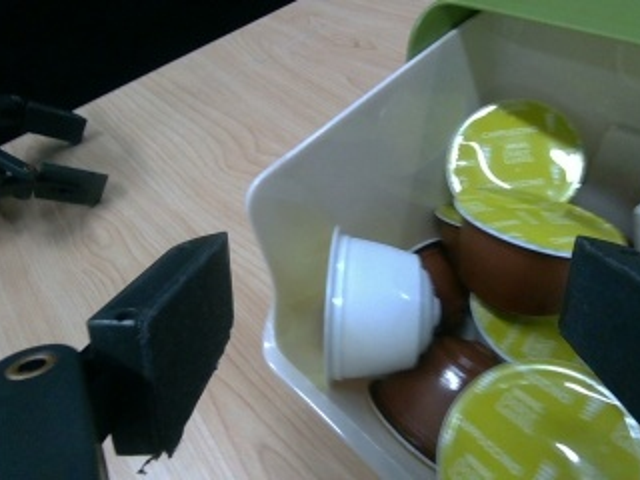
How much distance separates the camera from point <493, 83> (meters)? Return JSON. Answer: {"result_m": 0.177}
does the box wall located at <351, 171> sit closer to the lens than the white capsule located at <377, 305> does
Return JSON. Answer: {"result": false}
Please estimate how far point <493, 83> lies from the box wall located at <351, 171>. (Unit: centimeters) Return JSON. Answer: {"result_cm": 7.8}
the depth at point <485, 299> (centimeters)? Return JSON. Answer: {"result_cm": 14.7}
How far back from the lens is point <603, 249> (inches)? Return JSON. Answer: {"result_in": 3.2}
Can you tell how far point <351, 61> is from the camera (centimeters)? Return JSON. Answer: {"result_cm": 39.0}
